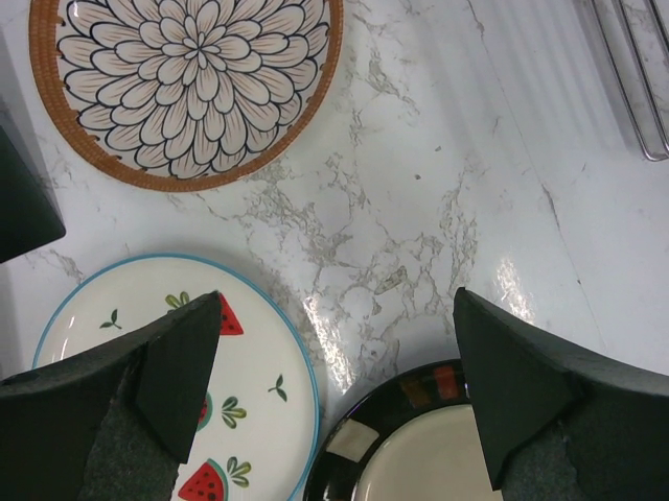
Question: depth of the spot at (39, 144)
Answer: The depth of the spot at (39, 144) is 0.303 metres.

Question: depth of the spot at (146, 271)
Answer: The depth of the spot at (146, 271) is 0.284 metres.

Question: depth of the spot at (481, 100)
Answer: The depth of the spot at (481, 100) is 0.267 metres.

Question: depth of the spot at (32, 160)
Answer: The depth of the spot at (32, 160) is 0.304 metres.

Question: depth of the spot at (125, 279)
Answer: The depth of the spot at (125, 279) is 0.285 metres.

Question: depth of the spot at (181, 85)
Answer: The depth of the spot at (181, 85) is 0.279 metres.

